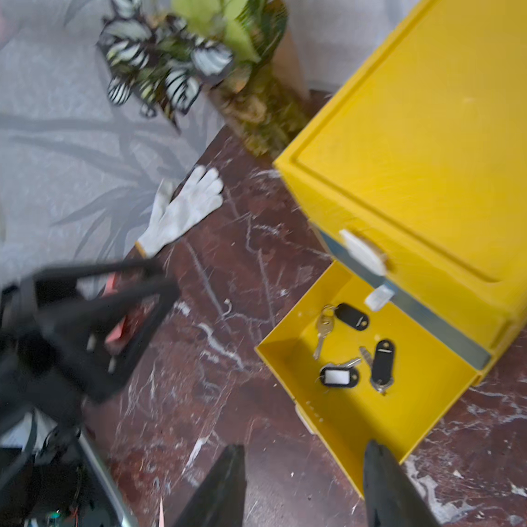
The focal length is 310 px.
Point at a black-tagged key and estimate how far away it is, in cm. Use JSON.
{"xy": [348, 315], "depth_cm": 40.3}
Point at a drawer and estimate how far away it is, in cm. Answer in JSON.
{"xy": [348, 415], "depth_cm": 36.2}
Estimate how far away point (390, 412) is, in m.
0.345
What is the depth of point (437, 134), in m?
0.197
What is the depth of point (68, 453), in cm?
48.5
